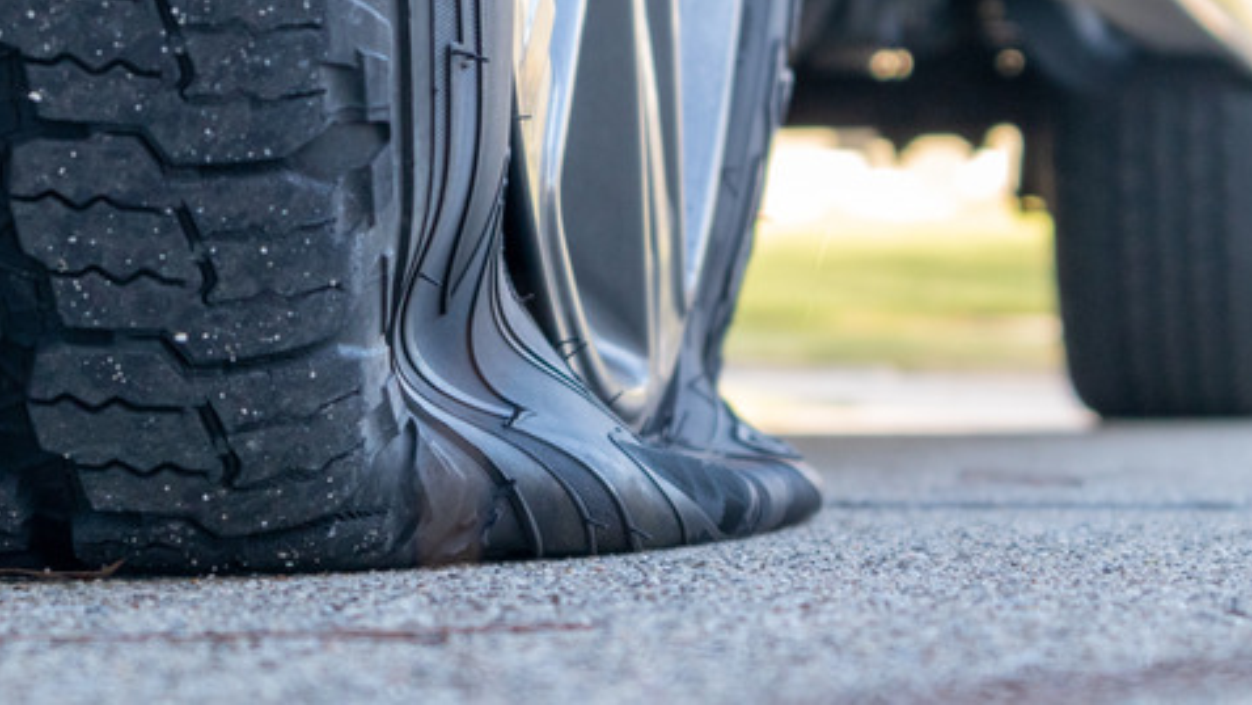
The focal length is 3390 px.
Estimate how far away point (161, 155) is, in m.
1.772
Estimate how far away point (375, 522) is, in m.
1.835
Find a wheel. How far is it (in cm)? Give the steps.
Location: (1190, 242)
Edge pixels: (1182, 64), (1198, 415)
Span in the image = sqrt((1198 - 1182)^2 + (415 - 64)^2) = 351 px
True span: about 35.9 cm
Distance from the camera = focal length * true span / span in the image = 3390 * 35.9 / 351 = 346.7 cm
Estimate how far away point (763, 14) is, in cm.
226.7
